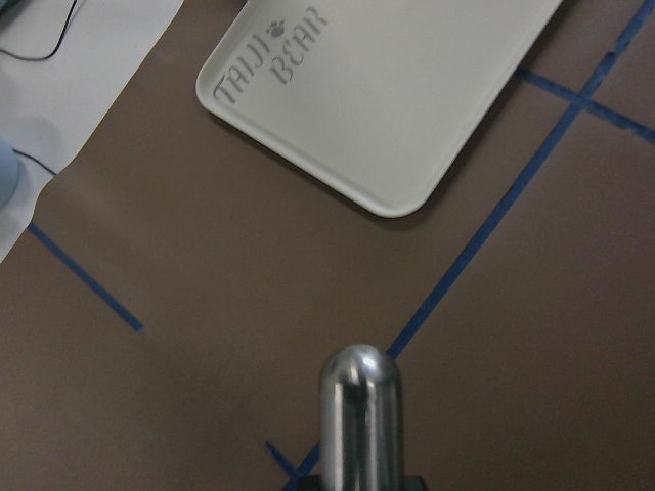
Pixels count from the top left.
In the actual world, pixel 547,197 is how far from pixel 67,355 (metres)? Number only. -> 0.477
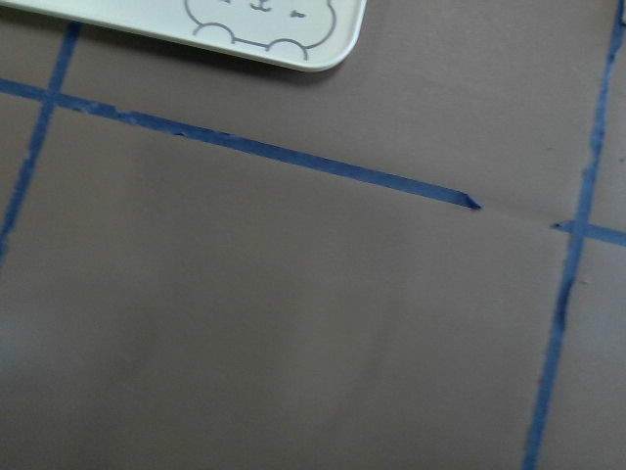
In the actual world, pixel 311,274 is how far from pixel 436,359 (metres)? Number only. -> 0.107
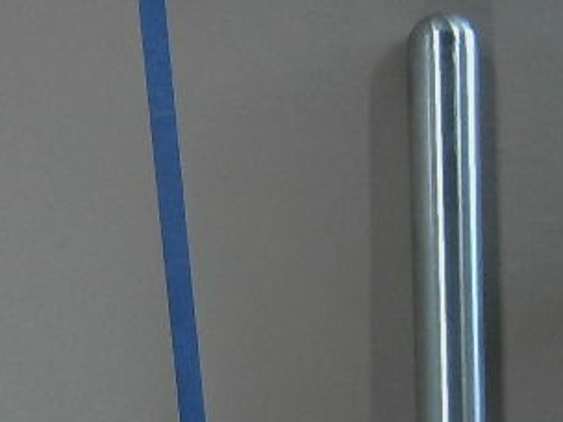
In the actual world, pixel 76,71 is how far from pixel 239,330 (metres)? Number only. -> 0.116
